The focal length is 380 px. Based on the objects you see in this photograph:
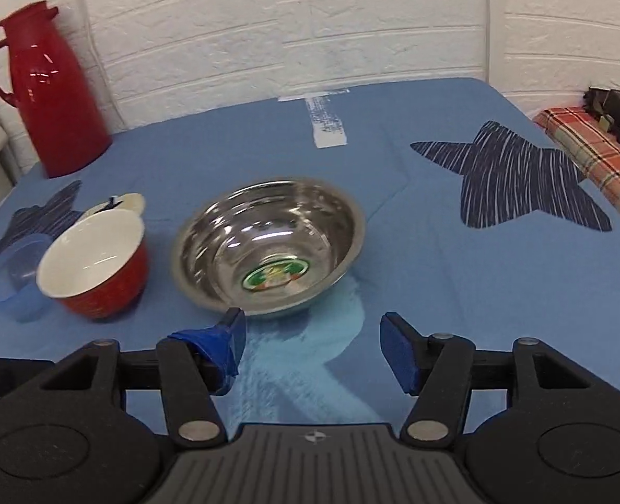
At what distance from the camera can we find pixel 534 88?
0.594 meters

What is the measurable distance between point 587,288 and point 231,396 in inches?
10.71

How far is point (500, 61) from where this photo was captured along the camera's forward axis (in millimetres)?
560

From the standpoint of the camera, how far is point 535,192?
1.100ft

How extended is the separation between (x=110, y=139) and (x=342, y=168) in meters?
0.444

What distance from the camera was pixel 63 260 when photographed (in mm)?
308

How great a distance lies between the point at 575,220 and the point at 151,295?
38.7 cm

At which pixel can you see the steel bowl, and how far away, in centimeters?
(270,261), 31.9 centimeters

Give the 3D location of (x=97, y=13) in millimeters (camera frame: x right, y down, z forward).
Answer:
(-360, -388, 488)

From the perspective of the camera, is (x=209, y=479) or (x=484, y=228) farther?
(x=484, y=228)

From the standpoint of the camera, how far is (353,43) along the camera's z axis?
55.5 cm

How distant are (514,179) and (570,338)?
0.624 feet

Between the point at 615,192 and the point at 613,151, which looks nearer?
the point at 615,192

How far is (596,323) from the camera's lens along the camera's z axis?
0.222 m

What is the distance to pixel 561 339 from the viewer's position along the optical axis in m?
0.222

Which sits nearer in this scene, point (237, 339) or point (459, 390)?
point (459, 390)

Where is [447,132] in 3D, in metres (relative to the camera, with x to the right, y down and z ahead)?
(0.170, -0.145, 0.443)

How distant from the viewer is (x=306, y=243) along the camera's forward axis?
31.0 cm
